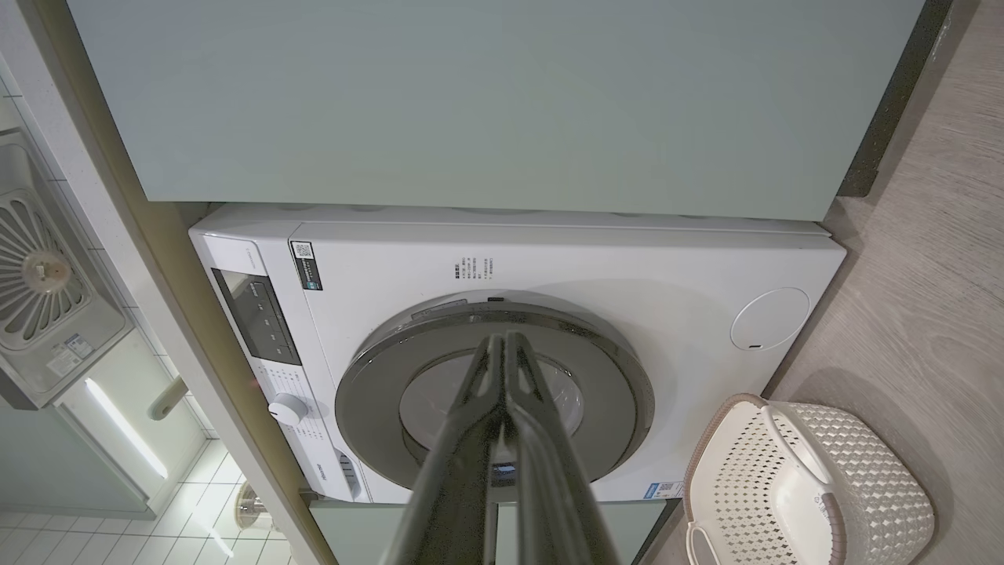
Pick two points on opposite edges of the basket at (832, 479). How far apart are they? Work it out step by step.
Actual span ~ 29.6 cm
Edges: (688, 479), (914, 479)
Span in pixels = 914 - 688 = 226 px
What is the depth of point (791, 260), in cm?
48.3
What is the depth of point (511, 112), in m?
0.38
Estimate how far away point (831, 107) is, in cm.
38.5
